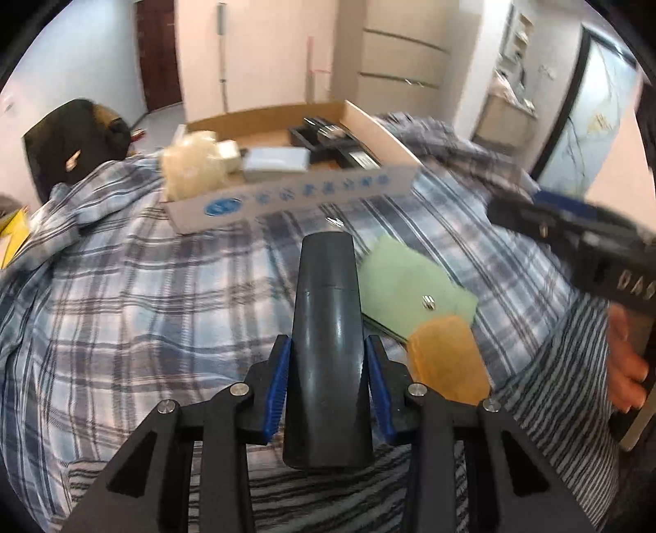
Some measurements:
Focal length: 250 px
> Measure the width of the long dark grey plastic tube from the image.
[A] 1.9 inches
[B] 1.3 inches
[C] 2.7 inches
[B]
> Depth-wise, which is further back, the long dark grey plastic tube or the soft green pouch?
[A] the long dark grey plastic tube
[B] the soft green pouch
[B]
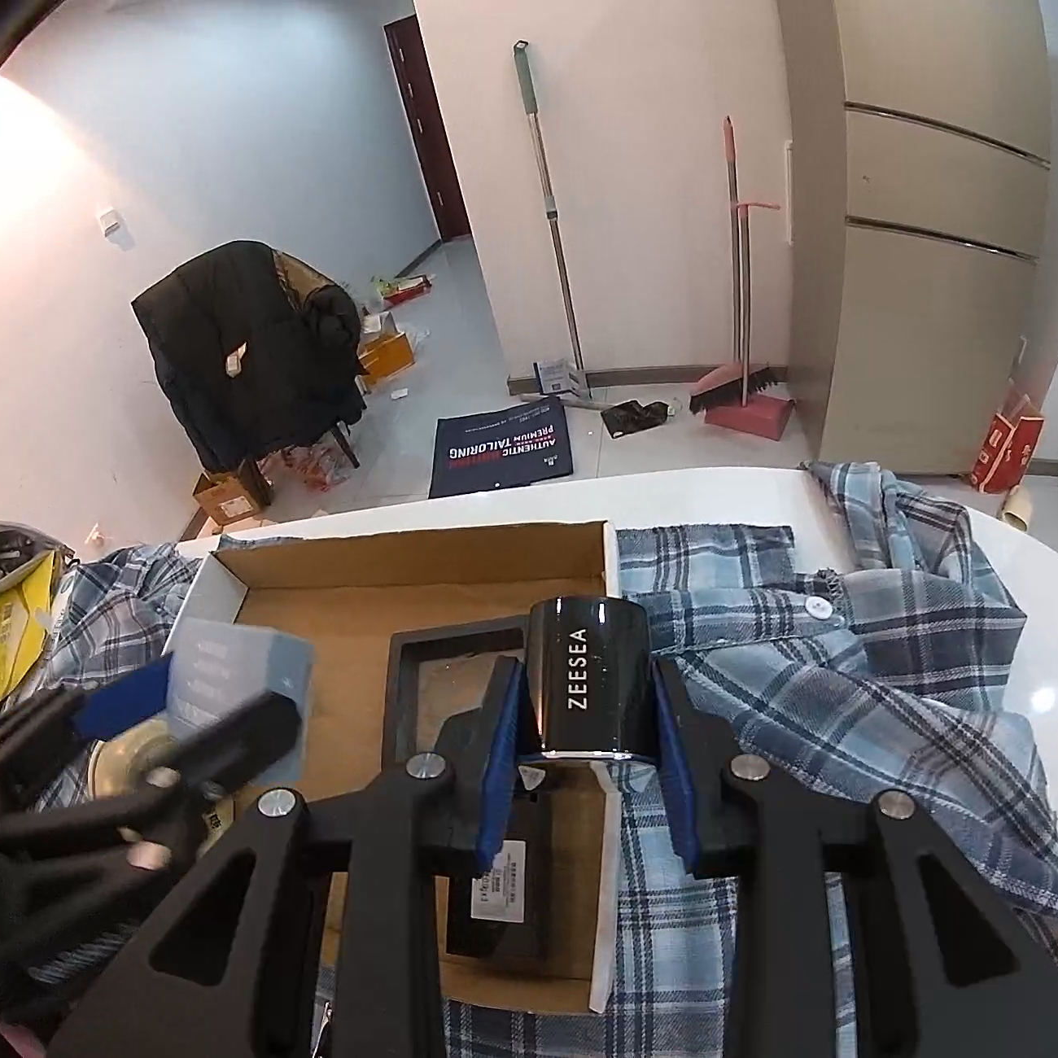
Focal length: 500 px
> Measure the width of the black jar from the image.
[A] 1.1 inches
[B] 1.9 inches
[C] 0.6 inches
[A]
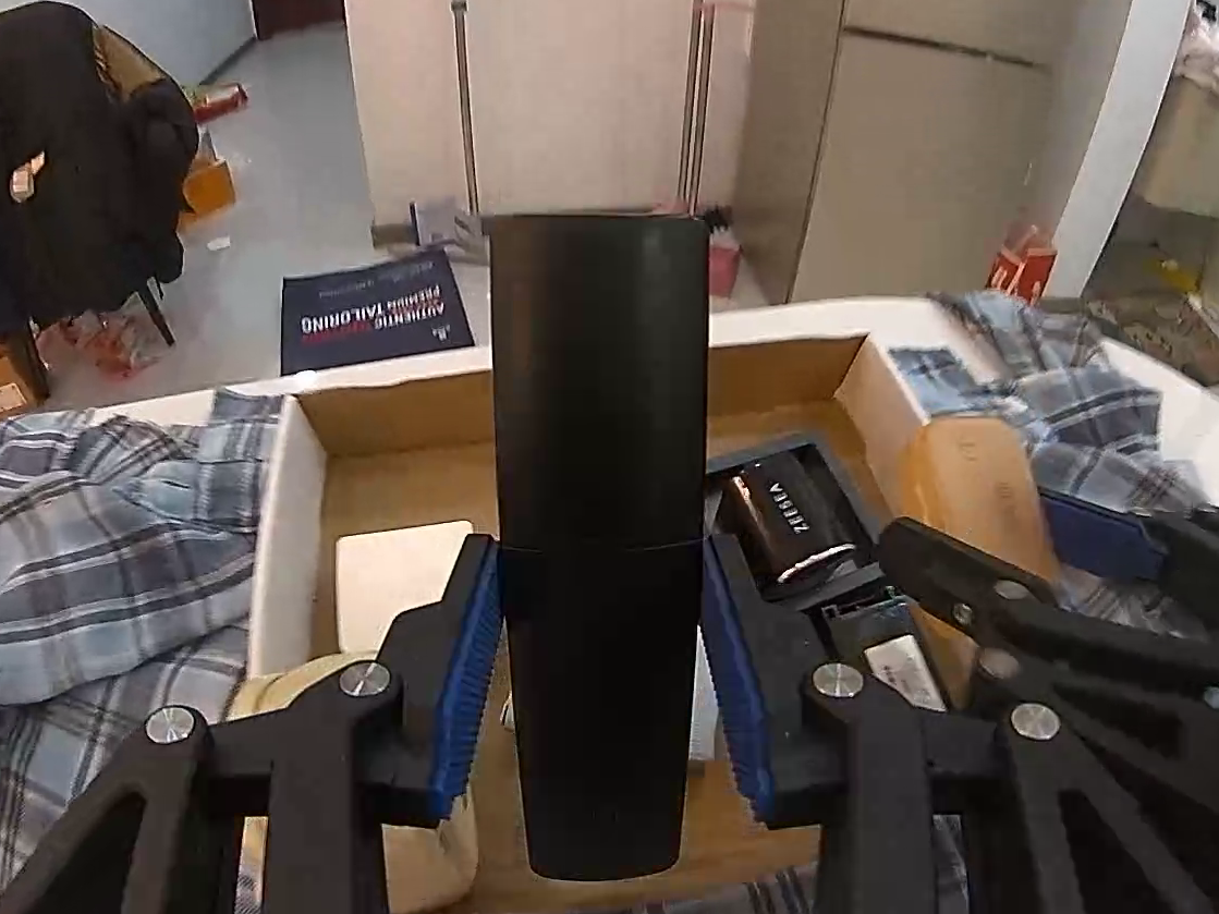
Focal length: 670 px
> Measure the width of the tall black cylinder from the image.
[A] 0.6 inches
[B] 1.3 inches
[B]
